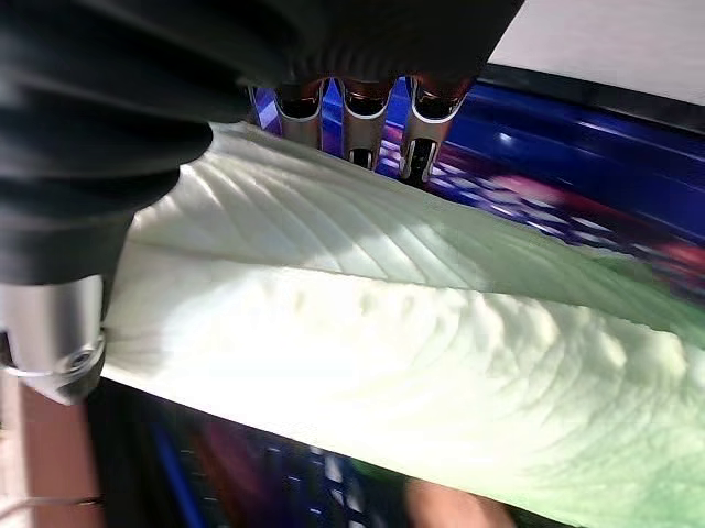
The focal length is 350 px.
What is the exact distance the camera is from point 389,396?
0.336 feet

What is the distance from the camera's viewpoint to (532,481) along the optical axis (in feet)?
0.348

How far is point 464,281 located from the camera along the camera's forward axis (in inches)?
3.96

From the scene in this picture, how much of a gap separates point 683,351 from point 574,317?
0.104ft

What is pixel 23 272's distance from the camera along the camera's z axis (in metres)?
0.061

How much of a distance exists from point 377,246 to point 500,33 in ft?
0.183

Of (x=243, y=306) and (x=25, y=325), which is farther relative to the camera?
(x=243, y=306)

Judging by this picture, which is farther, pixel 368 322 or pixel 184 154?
pixel 368 322

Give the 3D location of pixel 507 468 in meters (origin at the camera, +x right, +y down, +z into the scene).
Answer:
(0.052, 0.056, 0.106)

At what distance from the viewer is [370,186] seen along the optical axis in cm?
10.6

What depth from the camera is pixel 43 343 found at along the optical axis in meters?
0.075

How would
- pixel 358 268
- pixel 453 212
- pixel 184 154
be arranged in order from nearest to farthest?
pixel 184 154
pixel 358 268
pixel 453 212

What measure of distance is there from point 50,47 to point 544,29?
17.7cm

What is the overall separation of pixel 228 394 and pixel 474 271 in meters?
0.081

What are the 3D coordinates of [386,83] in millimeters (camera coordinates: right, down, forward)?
(16, -62, 110)

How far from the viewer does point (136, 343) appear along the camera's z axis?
3.93 inches

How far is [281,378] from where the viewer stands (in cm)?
10.3

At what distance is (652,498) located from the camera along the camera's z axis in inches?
4.35

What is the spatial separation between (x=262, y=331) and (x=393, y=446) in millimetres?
55

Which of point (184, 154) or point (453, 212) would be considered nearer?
point (184, 154)

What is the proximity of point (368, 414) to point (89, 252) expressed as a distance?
8.2cm

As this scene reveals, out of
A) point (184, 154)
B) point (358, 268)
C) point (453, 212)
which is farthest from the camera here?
point (453, 212)

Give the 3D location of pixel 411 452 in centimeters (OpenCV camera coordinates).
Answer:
(2.4, 5.4, 11.0)
